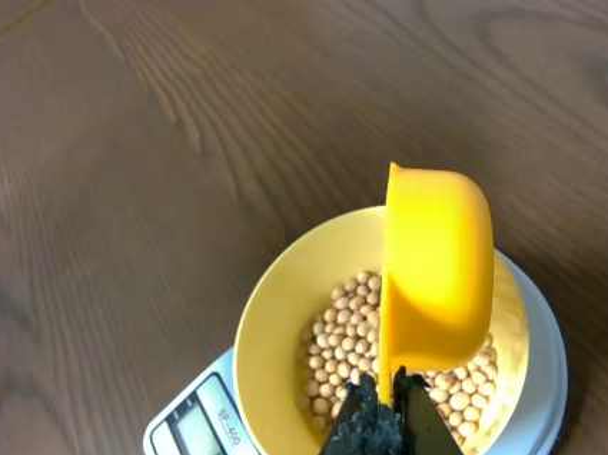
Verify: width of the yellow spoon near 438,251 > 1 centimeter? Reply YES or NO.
YES
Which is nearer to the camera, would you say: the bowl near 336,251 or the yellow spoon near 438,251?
the yellow spoon
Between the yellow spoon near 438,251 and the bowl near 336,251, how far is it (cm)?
11.9 centimeters
